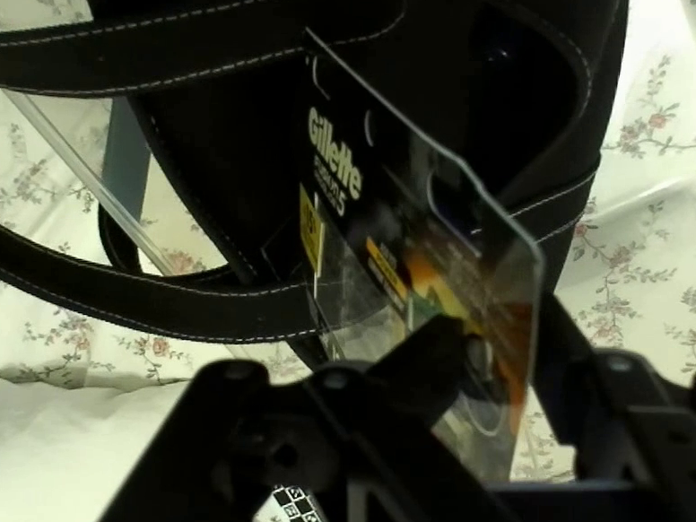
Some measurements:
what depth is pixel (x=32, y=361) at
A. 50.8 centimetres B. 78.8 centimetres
B.
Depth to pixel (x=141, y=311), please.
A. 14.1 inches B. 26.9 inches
A.
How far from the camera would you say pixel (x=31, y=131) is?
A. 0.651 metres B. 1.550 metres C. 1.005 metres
A.
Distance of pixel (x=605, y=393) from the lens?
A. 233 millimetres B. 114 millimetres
B.
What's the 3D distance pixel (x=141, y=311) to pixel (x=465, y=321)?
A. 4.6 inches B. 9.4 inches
B.
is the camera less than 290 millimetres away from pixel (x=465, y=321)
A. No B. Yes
B.
